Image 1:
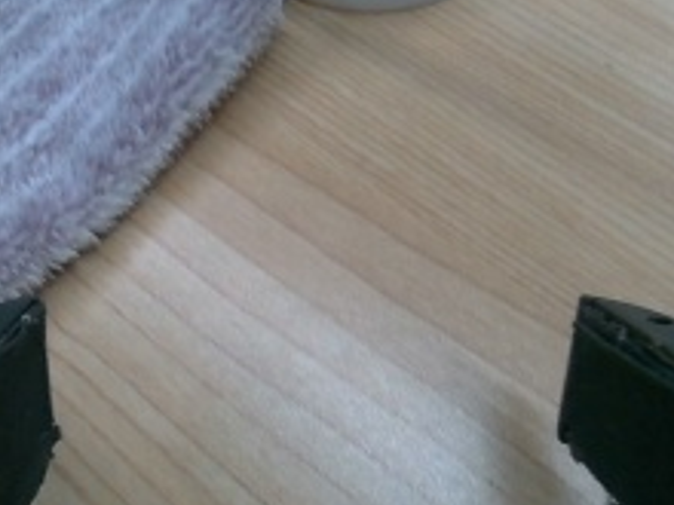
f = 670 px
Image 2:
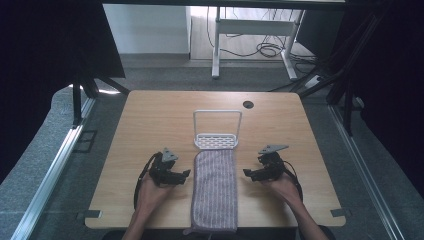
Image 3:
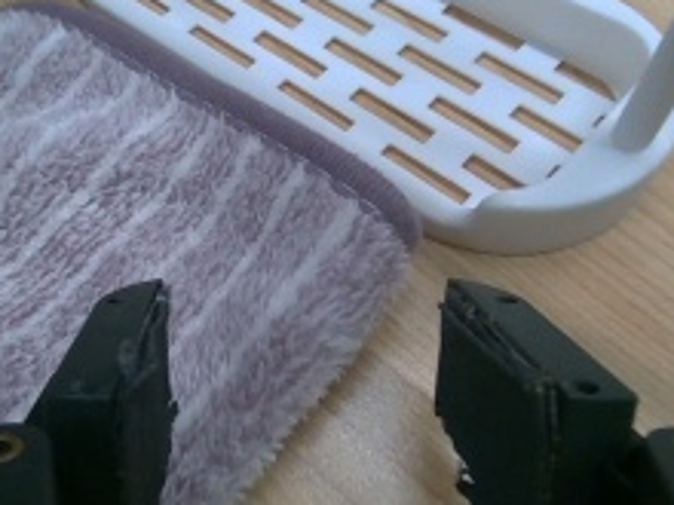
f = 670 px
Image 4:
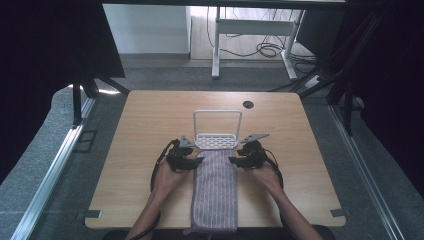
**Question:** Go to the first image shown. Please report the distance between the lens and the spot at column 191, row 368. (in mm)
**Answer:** 124mm

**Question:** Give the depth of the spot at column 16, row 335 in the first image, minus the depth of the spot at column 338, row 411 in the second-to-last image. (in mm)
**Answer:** -48mm

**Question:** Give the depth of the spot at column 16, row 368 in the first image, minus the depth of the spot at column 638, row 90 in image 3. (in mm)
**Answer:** -48mm

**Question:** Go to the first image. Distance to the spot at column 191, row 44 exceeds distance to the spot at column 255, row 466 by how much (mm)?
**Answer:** 22mm

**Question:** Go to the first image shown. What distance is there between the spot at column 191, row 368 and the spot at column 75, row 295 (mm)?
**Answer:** 30mm

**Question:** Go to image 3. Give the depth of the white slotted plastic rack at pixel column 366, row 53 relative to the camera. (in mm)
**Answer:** 169mm

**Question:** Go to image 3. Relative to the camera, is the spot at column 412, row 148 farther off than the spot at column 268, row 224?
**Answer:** yes

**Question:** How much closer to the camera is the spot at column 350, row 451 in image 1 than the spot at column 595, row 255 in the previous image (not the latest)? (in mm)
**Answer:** 27mm

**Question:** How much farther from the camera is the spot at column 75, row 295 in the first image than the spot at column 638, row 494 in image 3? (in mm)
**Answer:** 61mm

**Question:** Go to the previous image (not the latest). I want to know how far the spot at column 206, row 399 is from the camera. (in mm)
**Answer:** 115mm

